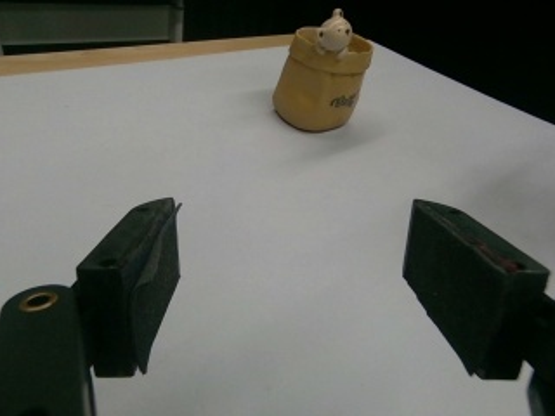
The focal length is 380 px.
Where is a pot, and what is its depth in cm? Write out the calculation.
Location: (323, 80)
Edge pixels: (287, 58), (361, 84)
Span in pixels = √((361 − 287)² + (84 − 58)²) = 78 px
Real span ≈ 7.3 cm
Distance = focal length × real span ÷ span in pixels = 380 × 7.3 ÷ 78 = 35.6 cm
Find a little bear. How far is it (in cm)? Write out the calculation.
Location: (335, 33)
Edge pixels: (320, 28), (351, 37)
Span in pixels = √((351 − 320)² + (37 − 28)²) = 32 px
Real span ≈ 2.7 cm
Distance = focal length × real span ÷ span in pixels = 380 × 2.7 ÷ 32 = 32.1 cm
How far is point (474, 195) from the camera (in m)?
0.337
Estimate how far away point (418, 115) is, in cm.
44.9
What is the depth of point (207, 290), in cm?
20.9
